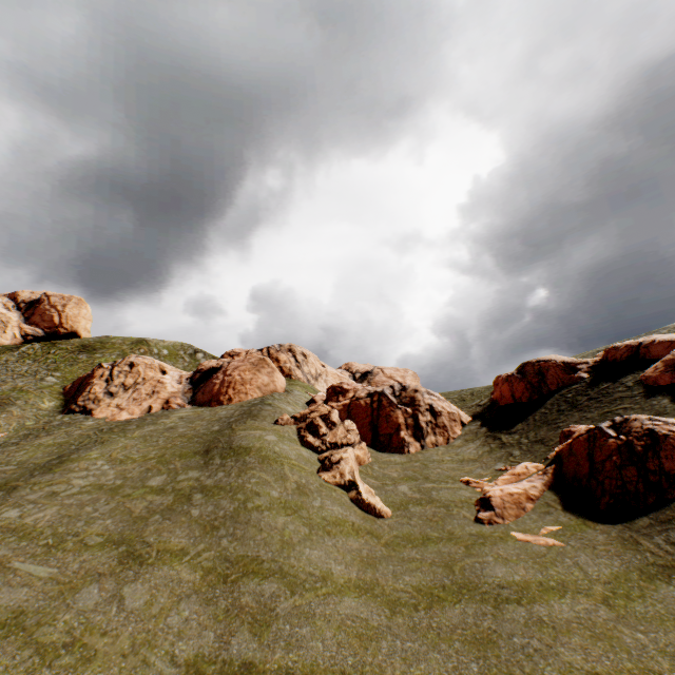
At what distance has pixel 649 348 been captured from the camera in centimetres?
2231

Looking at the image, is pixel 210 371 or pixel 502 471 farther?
pixel 210 371

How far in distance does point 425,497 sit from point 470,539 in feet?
13.6

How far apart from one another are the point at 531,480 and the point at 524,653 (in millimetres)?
9837

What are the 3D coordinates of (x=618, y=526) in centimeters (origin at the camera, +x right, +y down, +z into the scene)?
(1042, 702, 1251)

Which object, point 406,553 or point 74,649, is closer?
point 74,649

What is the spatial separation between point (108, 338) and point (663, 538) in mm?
70790

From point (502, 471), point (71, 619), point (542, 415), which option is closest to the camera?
point (71, 619)

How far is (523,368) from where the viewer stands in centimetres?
2930

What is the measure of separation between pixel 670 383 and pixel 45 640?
28.1 meters

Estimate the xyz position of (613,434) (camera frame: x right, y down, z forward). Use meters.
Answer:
(12.76, 4.47, 15.62)

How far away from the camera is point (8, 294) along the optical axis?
59375mm

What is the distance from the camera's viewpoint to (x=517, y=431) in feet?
78.3

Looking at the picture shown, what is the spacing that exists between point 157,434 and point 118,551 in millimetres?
12617

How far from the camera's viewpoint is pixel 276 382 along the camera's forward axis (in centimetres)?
3481

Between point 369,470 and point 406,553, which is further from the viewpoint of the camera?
point 369,470

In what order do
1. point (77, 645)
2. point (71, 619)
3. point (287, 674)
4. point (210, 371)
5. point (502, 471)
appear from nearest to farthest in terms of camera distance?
point (287, 674) → point (77, 645) → point (71, 619) → point (502, 471) → point (210, 371)

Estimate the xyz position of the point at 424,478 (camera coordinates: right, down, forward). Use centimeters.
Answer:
(516, 834, 2000)

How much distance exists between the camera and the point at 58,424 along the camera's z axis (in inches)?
1128

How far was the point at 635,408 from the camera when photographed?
60.4 feet

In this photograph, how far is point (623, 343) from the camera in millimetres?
24344

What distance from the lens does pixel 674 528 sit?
11445 mm

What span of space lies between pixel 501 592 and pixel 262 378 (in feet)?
87.4
